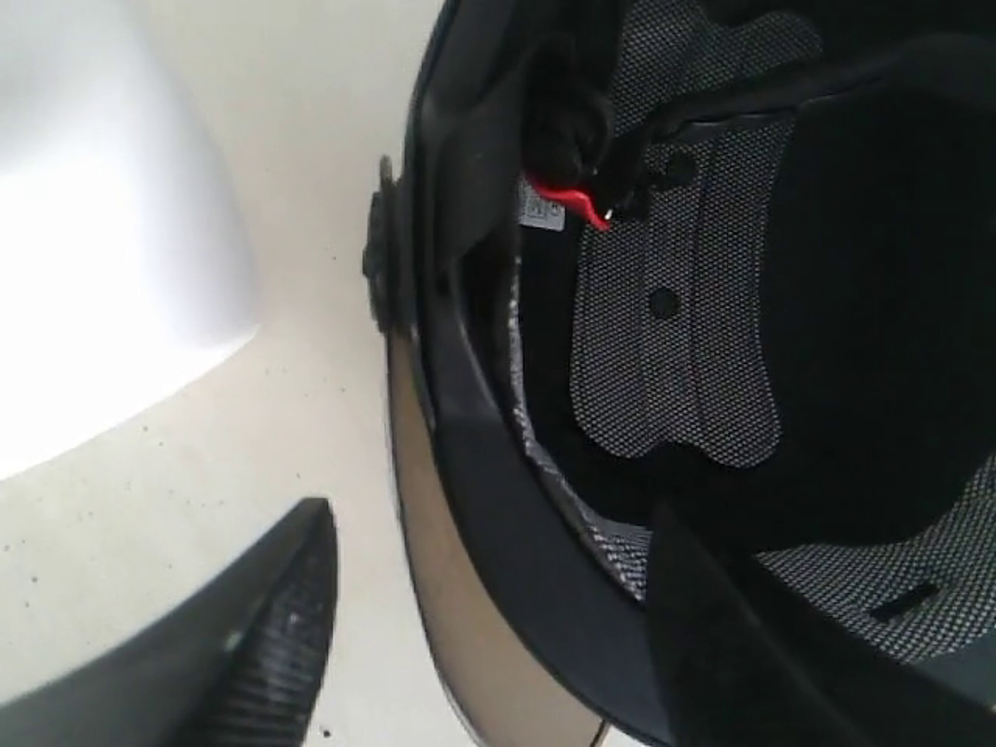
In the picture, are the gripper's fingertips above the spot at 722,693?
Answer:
Yes.
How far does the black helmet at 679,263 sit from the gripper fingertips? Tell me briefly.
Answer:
I'd put it at 208 millimetres.
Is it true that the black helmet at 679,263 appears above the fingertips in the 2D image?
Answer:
Yes.
